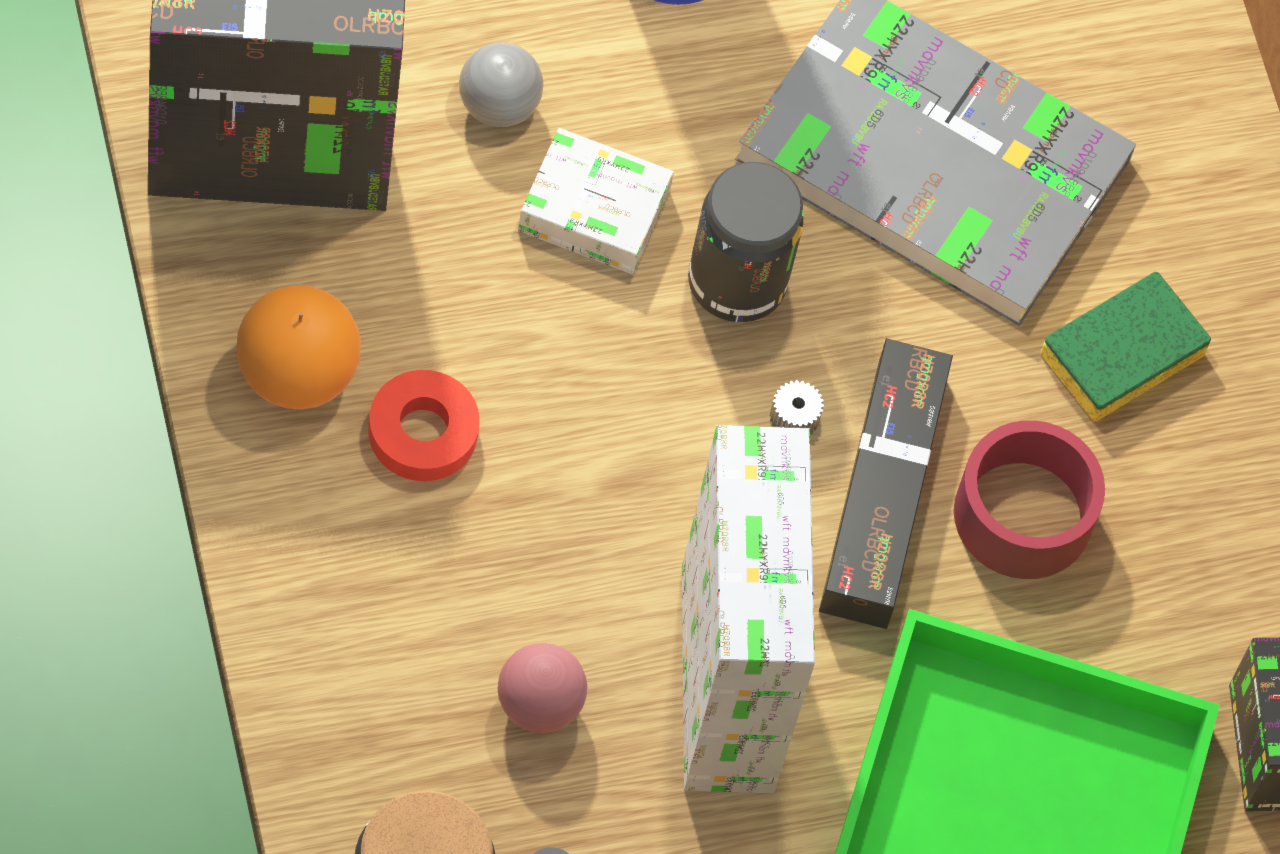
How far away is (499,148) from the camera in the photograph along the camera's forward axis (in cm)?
338.7

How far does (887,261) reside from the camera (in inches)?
132.95

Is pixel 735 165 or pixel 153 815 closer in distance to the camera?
pixel 735 165

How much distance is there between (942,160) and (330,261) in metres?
0.417

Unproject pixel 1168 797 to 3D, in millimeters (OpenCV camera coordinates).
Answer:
(338, 237, 3221)

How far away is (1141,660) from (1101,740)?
0.065 meters

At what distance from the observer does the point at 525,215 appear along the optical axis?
3.338m

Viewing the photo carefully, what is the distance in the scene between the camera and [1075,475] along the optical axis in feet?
10.813

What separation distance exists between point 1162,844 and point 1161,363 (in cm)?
33.4

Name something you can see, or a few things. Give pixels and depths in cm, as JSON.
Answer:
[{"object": "gear", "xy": [797, 407], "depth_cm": 331.5}]

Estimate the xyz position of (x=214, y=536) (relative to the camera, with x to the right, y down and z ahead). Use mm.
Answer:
(-273, 70, 3241)

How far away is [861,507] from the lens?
325.5cm

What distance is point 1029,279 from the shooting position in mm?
3352

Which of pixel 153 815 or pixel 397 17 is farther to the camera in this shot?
pixel 153 815

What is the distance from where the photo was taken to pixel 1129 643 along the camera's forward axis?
3.269m

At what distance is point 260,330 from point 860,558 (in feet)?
1.351

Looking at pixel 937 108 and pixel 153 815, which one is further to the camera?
pixel 153 815

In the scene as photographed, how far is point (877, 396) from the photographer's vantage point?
129.61 inches
